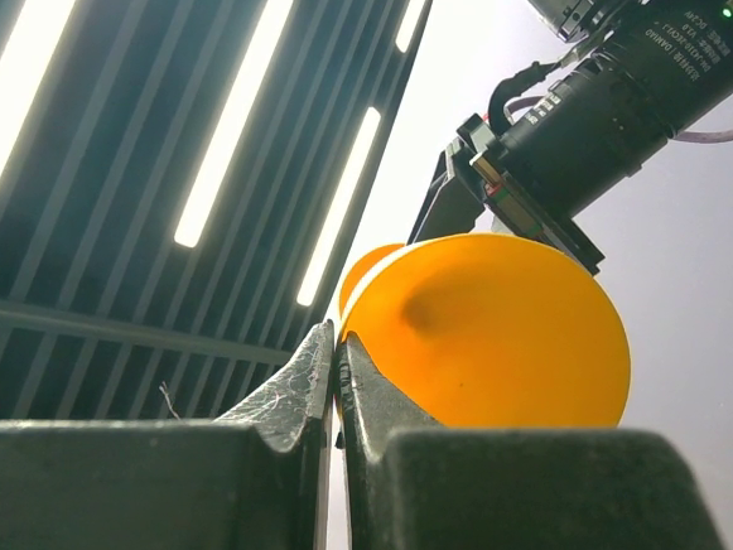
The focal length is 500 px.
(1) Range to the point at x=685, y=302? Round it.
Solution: Looks like 69 cm.
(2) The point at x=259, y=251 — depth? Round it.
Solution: Looks like 245 cm.
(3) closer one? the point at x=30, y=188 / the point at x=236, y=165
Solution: Going with the point at x=30, y=188.
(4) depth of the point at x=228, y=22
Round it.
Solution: Maybe 196 cm.
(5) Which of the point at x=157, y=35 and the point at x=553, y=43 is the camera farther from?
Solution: The point at x=157, y=35, by depth.
